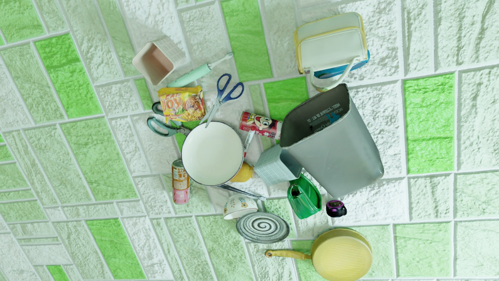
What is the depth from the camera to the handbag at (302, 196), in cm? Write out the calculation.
Edges: (291, 180), (312, 214)
Physical size parallel to the image plane ≈ 11.7 cm
Apparent size = √((312 - 291)² + (214 - 180)²) = 40 px
Focal length ≈ 360 px
Distance from the camera = focal length × physical size / apparent size = 360 × 11.7 / 40 = 105.3 cm
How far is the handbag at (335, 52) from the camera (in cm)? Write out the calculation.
Edges: (296, 61), (366, 44)
Physical size parallel to the image plane ≈ 16.8 cm
Apparent size = √((366 - 296)² + (61 - 44)²) = 72 px
Distance from the camera = focal length × physical size / apparent size = 360 × 16.8 / 72 = 84.0 cm
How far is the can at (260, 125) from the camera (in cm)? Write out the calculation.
Edges: (240, 119), (280, 130)
Physical size parallel to the image plane ≈ 12.0 cm
Apparent size = √((280 - 240)² + (130 - 119)²) = 41 px
Distance from the camera = focal length × physical size / apparent size = 360 × 12.0 / 41 = 105.4 cm
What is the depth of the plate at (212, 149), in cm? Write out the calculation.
Edges: (212, 120), (212, 186)
Physical size parallel to the image plane ≈ 19.2 cm
Apparent size = 186 - 120 = 66 px
Distance from the camera = focal length × physical size / apparent size = 360 × 19.2 / 66 = 104.7 cm
